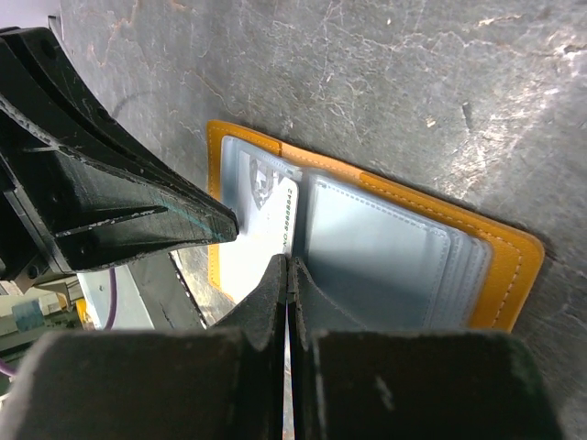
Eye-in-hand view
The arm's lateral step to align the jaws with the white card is 9 mm to the left.
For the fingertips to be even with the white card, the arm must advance 28 mm.
